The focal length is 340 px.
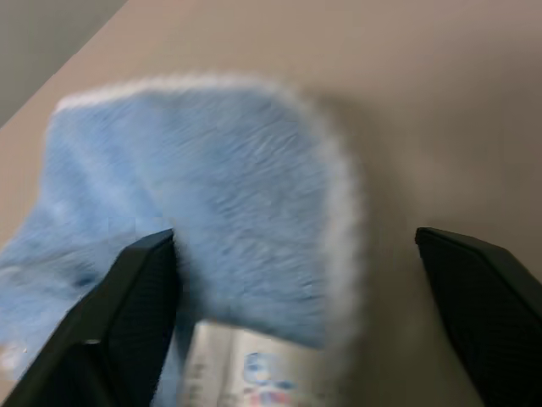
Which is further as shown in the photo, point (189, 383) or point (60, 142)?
point (60, 142)

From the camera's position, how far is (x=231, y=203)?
88mm

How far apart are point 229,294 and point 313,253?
0.079ft

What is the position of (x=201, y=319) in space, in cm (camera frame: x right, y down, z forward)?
(-1.7, 3.0, 8.5)

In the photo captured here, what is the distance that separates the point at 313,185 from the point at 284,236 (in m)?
0.015

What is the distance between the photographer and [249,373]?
0.245ft

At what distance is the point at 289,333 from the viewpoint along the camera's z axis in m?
0.080

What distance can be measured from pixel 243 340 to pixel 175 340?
0.064 feet

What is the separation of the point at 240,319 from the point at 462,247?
0.183 ft

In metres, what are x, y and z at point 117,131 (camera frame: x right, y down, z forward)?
(-0.049, -0.024, 0.110)

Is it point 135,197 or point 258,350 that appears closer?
point 258,350

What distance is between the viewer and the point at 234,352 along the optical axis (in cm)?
7.8

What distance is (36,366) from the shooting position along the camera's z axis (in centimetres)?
5.5

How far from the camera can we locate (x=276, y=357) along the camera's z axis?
0.074 m

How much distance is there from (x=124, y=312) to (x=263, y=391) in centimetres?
3.5

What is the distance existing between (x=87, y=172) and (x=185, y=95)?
0.047 metres

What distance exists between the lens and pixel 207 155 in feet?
0.302

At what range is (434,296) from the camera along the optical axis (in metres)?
0.085

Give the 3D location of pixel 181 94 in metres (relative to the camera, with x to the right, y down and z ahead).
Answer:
(-0.026, -0.033, 0.102)

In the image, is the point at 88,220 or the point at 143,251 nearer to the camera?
the point at 143,251

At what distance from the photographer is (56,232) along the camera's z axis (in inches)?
4.53
